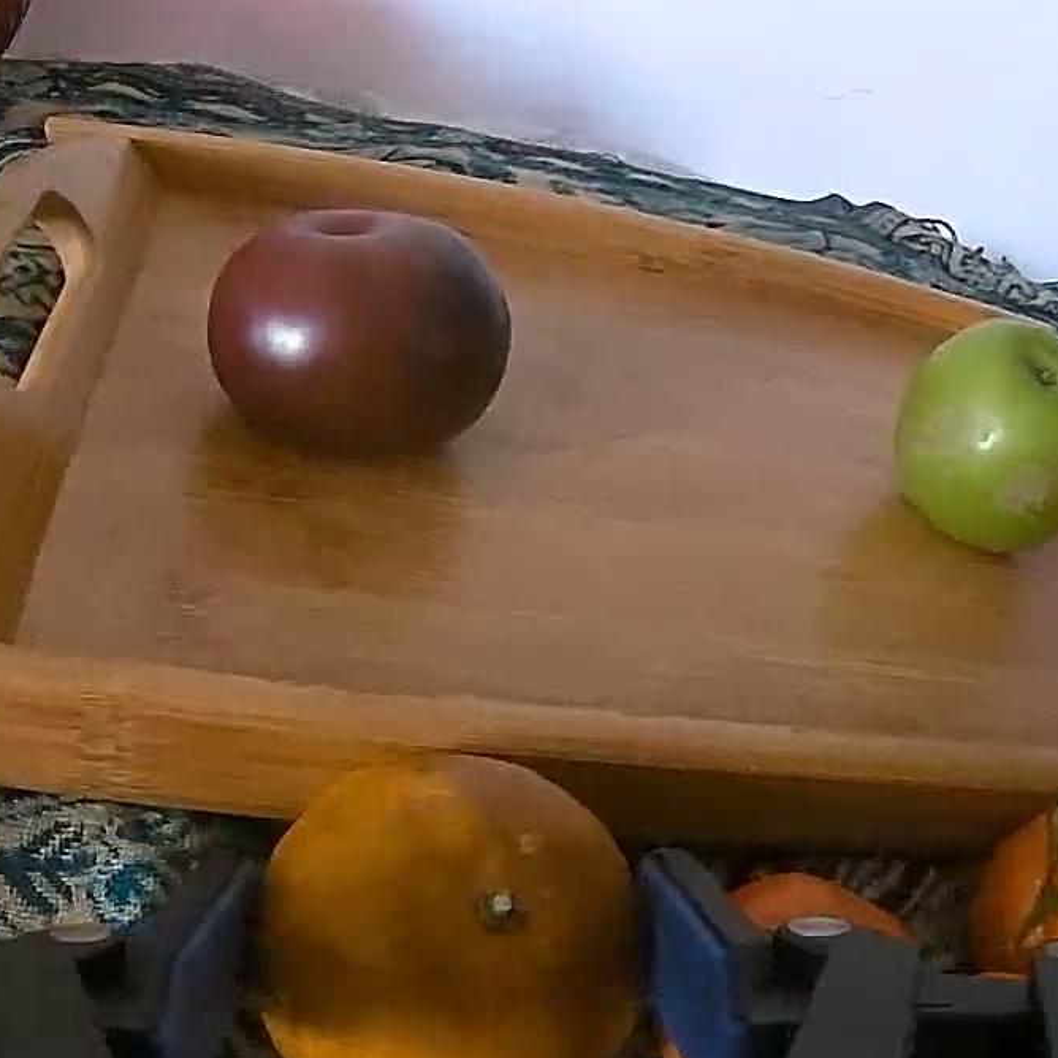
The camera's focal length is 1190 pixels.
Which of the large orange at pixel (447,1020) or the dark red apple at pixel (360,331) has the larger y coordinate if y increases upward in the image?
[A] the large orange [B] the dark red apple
B
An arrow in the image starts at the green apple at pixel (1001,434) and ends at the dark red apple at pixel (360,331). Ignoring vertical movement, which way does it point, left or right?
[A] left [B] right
A
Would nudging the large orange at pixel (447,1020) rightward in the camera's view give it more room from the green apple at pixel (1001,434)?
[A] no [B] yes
A
